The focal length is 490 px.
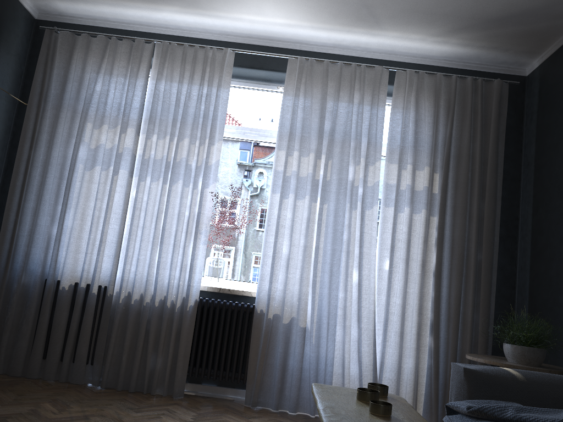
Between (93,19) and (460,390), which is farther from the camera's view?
(93,19)

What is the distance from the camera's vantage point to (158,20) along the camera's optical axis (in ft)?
13.6

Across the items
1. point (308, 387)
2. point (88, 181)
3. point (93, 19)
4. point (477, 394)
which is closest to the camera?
point (477, 394)

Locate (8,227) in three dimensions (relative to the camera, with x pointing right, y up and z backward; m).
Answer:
(-2.13, -0.07, -3.81)

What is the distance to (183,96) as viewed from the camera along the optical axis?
398cm

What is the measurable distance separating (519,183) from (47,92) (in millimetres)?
3975

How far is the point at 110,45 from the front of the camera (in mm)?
4030

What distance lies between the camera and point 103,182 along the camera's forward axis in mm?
3873

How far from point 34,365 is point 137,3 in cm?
292

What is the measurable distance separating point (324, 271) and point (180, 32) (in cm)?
241

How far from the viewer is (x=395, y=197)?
3.82 meters

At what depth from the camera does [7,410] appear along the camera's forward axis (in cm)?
280

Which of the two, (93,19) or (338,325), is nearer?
(338,325)

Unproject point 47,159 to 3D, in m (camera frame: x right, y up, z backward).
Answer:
(-1.87, 0.48, -3.89)

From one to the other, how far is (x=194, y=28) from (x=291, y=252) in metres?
2.11

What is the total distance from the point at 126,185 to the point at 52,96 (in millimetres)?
962

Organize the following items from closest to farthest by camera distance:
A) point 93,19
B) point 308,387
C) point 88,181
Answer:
point 308,387, point 88,181, point 93,19

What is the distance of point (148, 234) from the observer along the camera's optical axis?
3777 mm

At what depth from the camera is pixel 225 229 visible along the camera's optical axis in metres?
4.20

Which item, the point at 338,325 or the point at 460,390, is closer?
the point at 460,390

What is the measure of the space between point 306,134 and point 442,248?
1383 millimetres

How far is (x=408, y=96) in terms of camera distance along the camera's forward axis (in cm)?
394

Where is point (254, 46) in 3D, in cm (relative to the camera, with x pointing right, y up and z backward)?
(-23, 149, -423)
